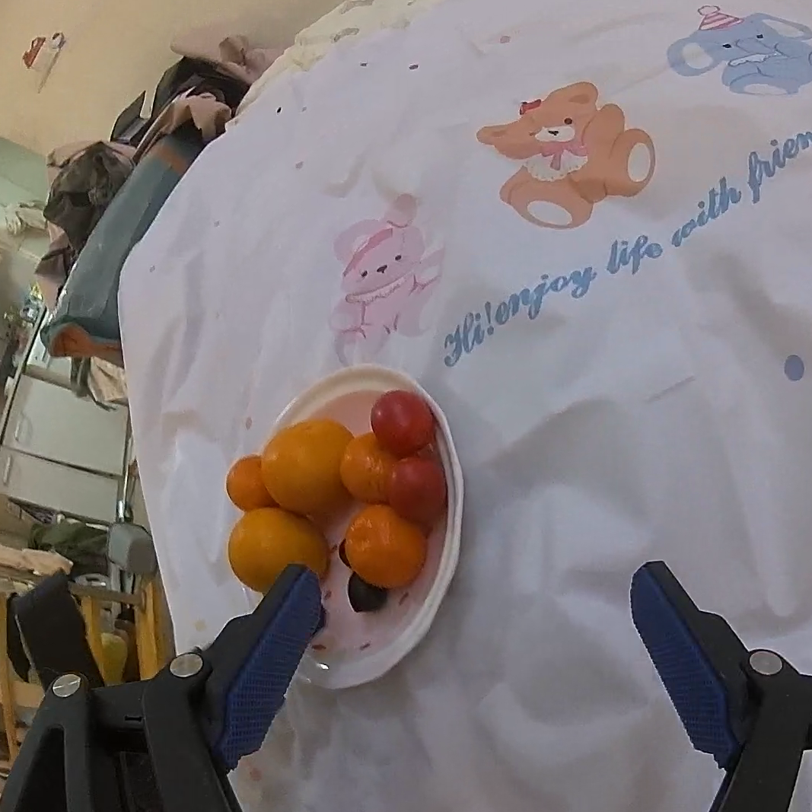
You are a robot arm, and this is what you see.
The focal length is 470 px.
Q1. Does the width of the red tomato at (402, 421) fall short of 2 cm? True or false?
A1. False

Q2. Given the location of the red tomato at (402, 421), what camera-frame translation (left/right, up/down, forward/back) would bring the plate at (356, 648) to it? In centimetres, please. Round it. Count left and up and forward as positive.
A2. (-3, +13, -1)

